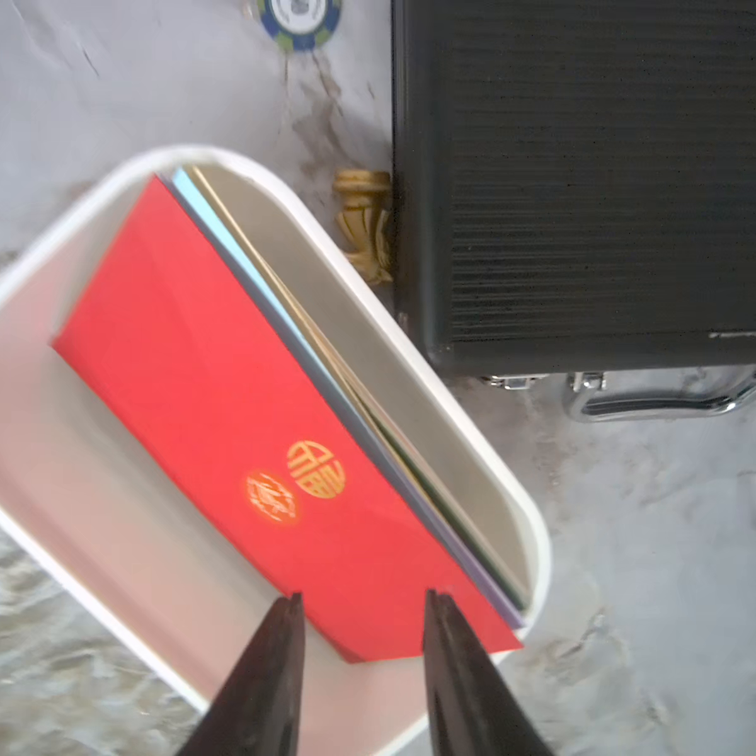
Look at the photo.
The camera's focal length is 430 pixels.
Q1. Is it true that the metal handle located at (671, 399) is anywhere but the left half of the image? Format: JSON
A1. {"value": "yes"}

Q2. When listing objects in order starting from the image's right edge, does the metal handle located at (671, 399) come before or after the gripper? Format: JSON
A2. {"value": "before"}

